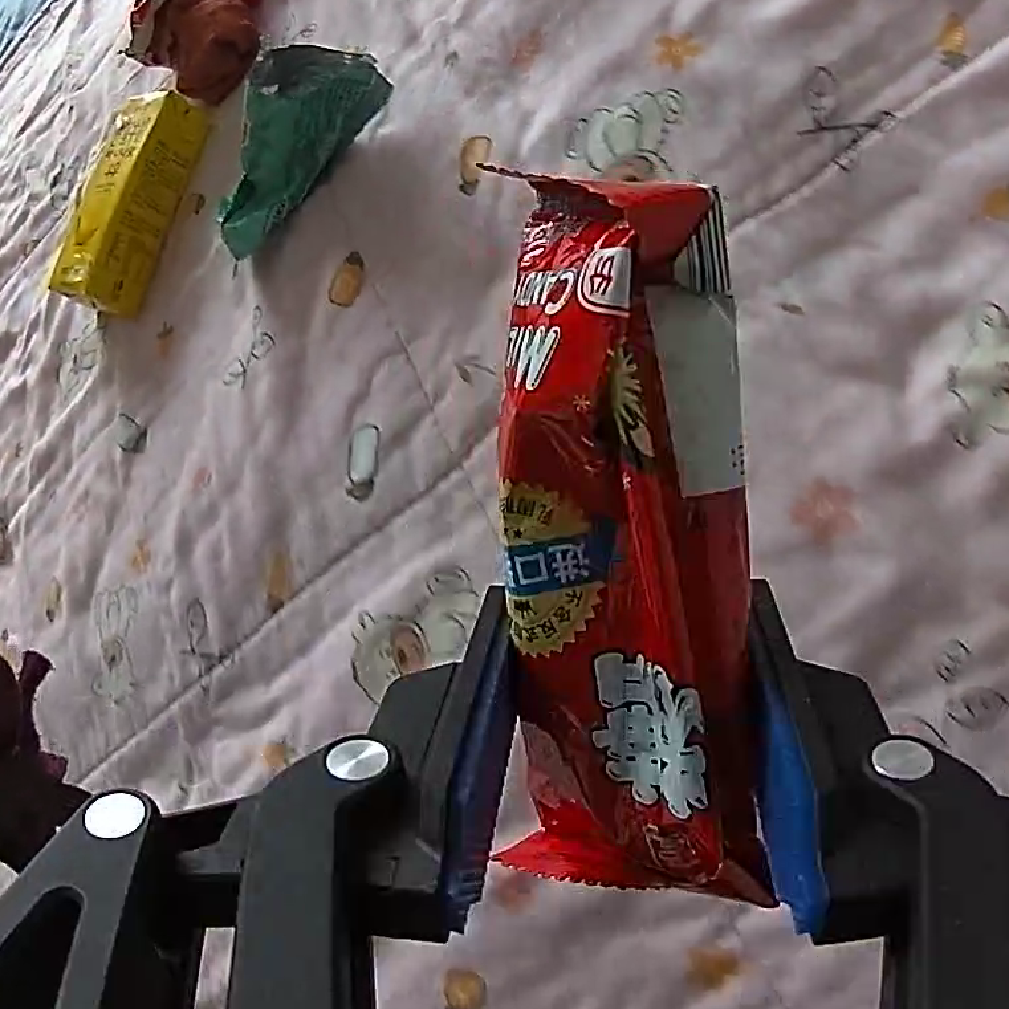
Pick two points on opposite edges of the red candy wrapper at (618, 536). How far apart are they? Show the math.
Actual span ≈ 3.2 cm
Endpoints: (499, 536), (747, 536)
Span in pixels = 747 - 499 = 248 px
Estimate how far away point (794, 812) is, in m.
0.075
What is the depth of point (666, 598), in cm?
9.4
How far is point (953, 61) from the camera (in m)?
0.235
